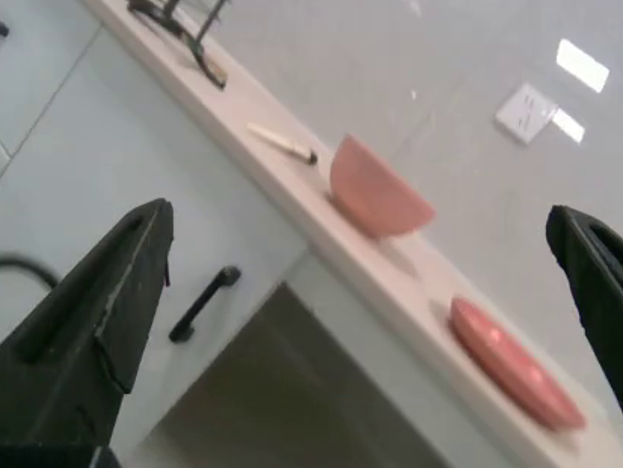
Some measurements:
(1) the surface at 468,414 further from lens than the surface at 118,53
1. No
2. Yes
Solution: 1.
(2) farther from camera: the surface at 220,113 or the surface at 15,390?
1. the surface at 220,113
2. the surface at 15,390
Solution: 1.
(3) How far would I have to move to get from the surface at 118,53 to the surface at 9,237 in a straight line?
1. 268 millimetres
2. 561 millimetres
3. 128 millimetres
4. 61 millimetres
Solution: 1.
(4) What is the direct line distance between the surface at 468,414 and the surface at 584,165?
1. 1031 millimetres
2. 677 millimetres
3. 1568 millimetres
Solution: 2.
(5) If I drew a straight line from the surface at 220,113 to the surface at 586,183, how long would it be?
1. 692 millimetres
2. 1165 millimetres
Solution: 1.
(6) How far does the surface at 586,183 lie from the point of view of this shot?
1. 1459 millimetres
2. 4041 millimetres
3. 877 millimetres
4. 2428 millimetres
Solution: 3.
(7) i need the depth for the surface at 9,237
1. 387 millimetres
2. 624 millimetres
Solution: 2.
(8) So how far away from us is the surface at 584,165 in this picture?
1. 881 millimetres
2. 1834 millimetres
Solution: 1.
